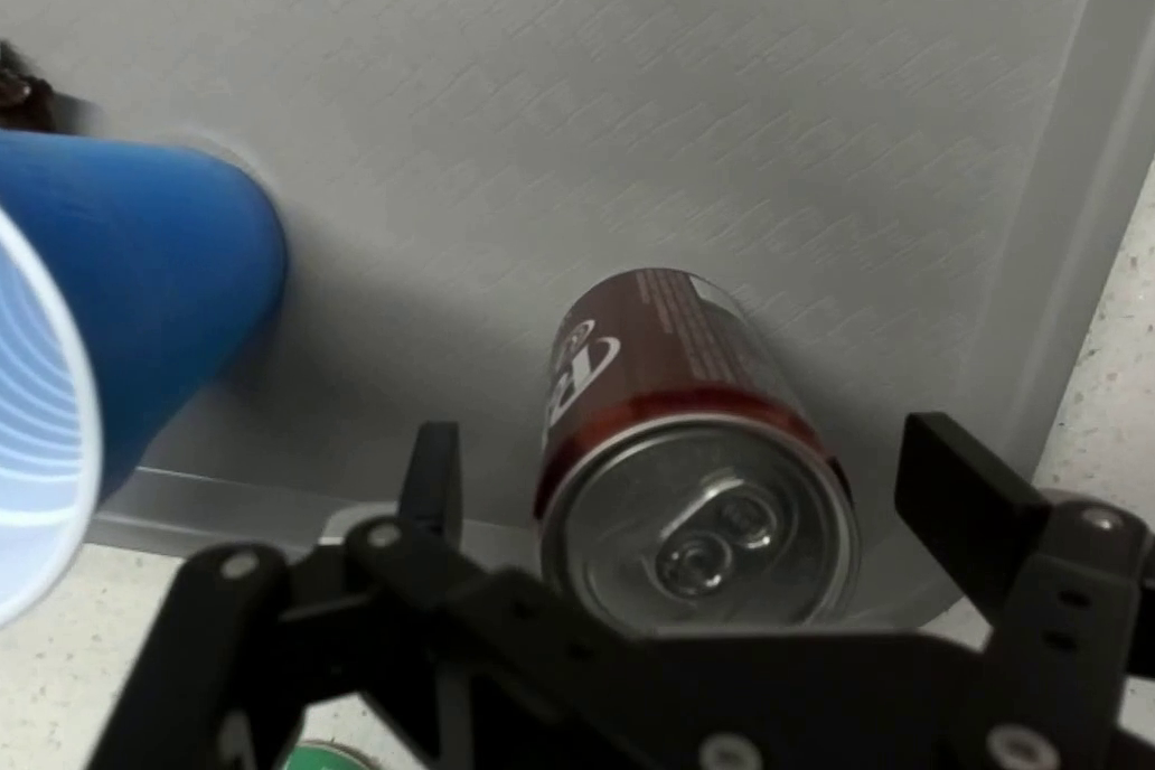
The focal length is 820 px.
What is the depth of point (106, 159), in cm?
16.5
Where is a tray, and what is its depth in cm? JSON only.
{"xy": [698, 132], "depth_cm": 21.7}
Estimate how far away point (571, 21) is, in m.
0.211
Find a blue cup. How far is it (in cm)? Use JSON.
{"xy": [95, 290], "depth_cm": 12.9}
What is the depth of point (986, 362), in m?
0.228
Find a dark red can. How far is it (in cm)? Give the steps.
Position in the image: (687, 434)
Edges: (543, 456), (820, 441)
Apparent span = √((820 − 543)² + (456 − 441)²) = 277 px
Physical span ≈ 4.7 cm
Distance = focal length × physical span / apparent span = 820 × 4.7 / 277 = 13.9 cm
